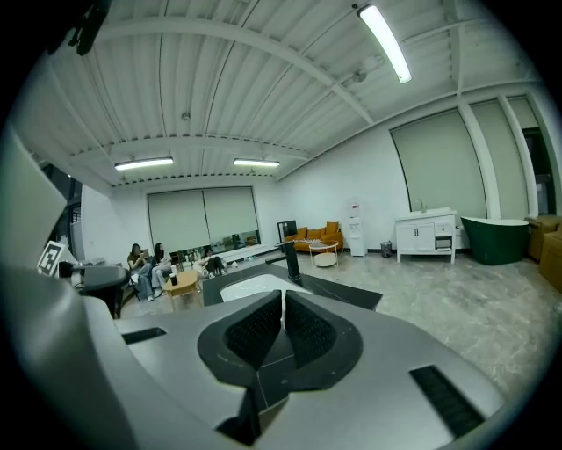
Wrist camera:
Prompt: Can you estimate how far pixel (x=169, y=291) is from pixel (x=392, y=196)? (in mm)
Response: ~4040 mm

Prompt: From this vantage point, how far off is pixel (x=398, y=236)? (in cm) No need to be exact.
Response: ~181 cm

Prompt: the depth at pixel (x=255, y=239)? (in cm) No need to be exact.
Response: ~490 cm

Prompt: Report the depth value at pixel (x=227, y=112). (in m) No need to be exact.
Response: ~1.61 m

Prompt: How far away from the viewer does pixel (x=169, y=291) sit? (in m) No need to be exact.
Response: ~1.31 m

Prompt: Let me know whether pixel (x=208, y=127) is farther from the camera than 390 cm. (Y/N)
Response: N

